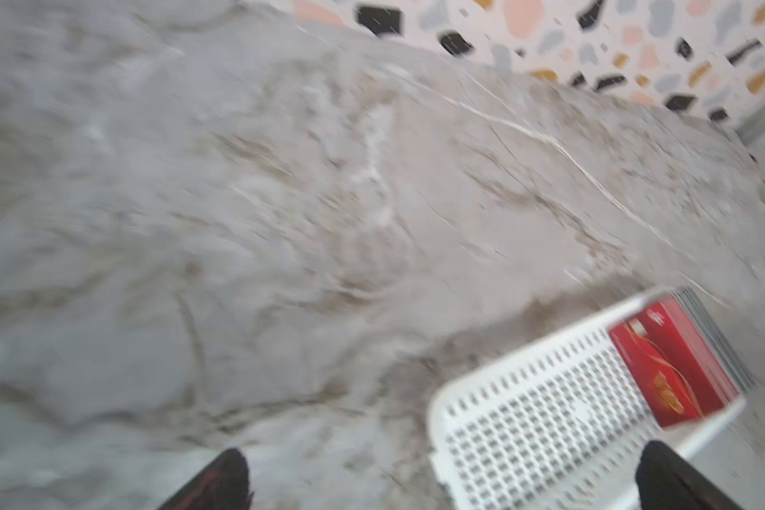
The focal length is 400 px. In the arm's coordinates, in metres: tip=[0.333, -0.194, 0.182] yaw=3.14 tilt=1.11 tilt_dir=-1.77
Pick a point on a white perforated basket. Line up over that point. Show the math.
White perforated basket: pixel (541, 427)
Going straight down, the gripper lands at: (331, 505)
Error right in the picture ≈ 0.146 m
Error up in the picture ≈ 0.048 m
Picture right, in the arm's axes = (cos(yaw), sin(yaw)) = (cos(3.14), sin(3.14)) = (-1.000, 0.002)
Picture up, in the arm's axes = (-sin(yaw), cos(yaw)) = (-0.002, -1.000)
Move = error right × picture right + error up × picture up = 0.146 × (-1.000, 0.002) + 0.048 × (-0.002, -1.000) = (-0.146, -0.048) m
New position = tip + move = (0.333, -0.194) + (-0.146, -0.048) = (0.187, -0.242) m
Distance to move = √((-0.146)² + (-0.048)²) = 0.154 m
Lined up before the move (within 0.02 m)? 0.154 ≥ 0.02, so no
